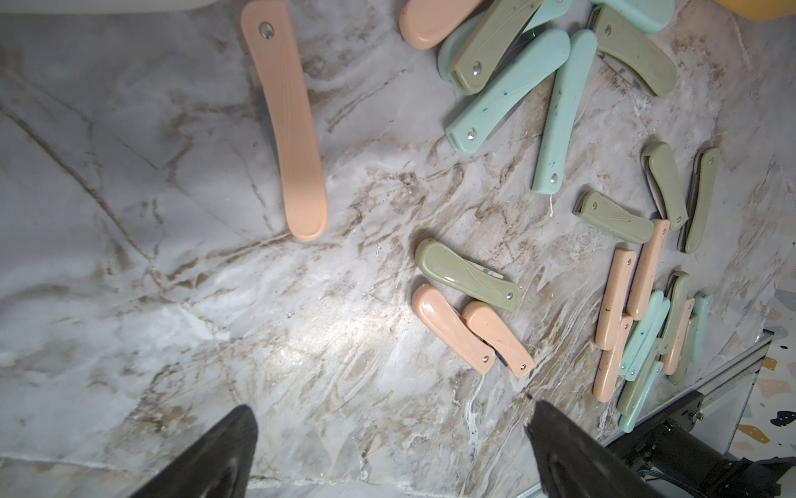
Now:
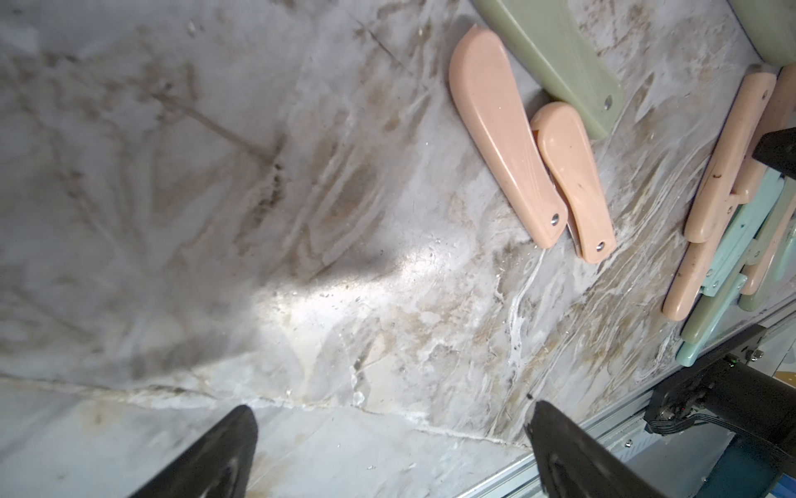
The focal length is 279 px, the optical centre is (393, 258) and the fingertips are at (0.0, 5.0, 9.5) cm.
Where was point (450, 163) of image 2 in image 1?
[416, 338]
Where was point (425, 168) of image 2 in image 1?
[401, 343]
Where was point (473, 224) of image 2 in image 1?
[433, 365]
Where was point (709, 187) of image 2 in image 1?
[605, 315]
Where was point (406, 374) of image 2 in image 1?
[395, 457]
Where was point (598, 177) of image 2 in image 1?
[512, 332]
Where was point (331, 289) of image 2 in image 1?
[348, 413]
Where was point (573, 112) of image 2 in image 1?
[487, 308]
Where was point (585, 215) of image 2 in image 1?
[507, 353]
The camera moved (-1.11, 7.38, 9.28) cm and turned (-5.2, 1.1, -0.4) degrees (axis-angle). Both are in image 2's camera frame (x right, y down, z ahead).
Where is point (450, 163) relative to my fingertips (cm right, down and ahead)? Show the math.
Same point in image 1: (416, 338)
Lens distortion: small, but non-square pixels can throw off triangulation
Estimated depth ≈ 11.7 cm
Right of the camera ≈ 2.4 cm
Down from the camera ≈ -3.7 cm
From the fingertips = (right, down, depth) - fingertips = (2.4, -3.7, 11.7) - (0.0, 5.0, 9.5) = (2.4, -8.7, 2.2) cm
Would closing now pinch that exact spot? no
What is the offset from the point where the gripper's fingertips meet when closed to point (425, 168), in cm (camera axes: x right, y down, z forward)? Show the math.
Same point in image 1: (401, 343)
Lens distortion: small, but non-square pixels can throw off triangulation
Estimated depth ≈ 11.4 cm
Right of the camera ≈ 1.3 cm
Down from the camera ≈ -3.4 cm
From the fingertips = (right, down, depth) - fingertips = (1.3, -3.4, 11.4) - (0.0, 5.0, 9.5) = (1.3, -8.4, 1.9) cm
Would closing now pinch that exact spot? no
